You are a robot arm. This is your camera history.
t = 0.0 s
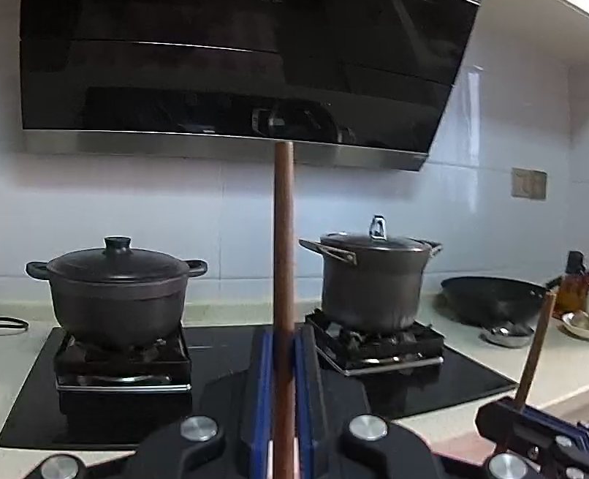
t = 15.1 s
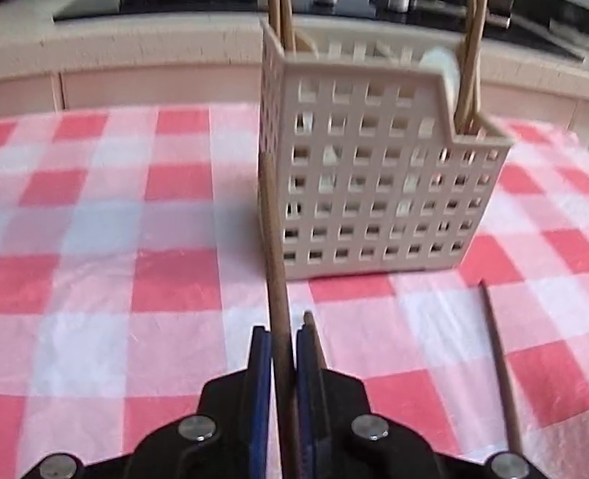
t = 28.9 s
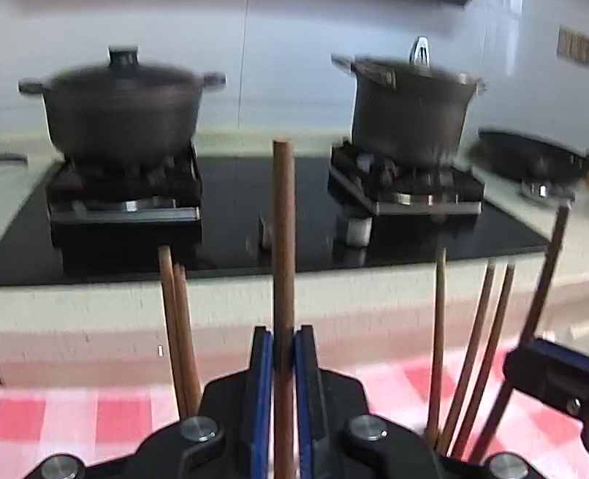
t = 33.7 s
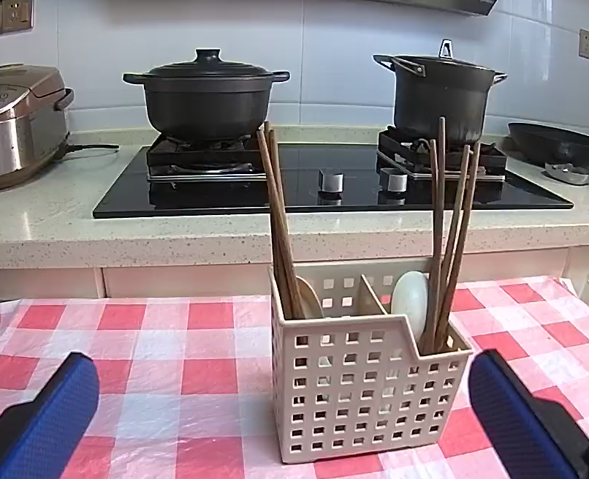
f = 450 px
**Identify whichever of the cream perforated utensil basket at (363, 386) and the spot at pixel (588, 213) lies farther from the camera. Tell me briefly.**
My answer is the spot at pixel (588, 213).

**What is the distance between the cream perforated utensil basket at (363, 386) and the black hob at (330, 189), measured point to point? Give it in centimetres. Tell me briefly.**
I get 40.1 centimeters.

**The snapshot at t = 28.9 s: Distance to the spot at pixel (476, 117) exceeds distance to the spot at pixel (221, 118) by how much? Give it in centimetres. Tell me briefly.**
by 17.1 centimeters

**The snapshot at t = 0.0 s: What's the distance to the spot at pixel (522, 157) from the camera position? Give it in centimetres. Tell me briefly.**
I'd say 130.4 centimeters.

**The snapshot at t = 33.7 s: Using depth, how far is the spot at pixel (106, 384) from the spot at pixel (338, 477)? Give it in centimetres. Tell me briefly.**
About 24.7 centimeters, straight-line.

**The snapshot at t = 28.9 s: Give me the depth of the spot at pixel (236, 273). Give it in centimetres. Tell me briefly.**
About 48.3 centimeters.

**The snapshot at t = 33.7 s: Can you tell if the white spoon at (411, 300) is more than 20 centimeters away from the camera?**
yes

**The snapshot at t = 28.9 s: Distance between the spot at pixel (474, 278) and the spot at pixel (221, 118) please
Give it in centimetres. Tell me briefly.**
Roughly 62.4 centimeters in a straight line.

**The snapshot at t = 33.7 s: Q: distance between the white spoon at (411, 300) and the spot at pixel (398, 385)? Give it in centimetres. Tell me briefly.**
Straight line: 7.2 centimeters.

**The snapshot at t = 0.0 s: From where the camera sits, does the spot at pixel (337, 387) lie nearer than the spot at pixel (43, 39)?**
yes

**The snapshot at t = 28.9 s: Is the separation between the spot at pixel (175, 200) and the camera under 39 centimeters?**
no

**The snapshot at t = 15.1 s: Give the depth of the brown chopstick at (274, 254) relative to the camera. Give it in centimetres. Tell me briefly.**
About 15.2 centimeters from the camera.

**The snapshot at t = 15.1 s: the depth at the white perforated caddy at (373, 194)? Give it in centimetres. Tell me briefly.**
The camera is 25.5 centimeters from the white perforated caddy at (373, 194).

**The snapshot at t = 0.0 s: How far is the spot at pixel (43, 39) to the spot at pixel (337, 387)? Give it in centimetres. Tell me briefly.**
Best guess: 81.6 centimeters.

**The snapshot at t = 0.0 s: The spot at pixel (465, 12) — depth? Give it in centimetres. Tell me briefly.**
Around 82.7 centimeters.

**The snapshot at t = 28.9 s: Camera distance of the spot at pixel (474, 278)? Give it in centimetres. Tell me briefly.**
Approximately 52.4 centimeters.

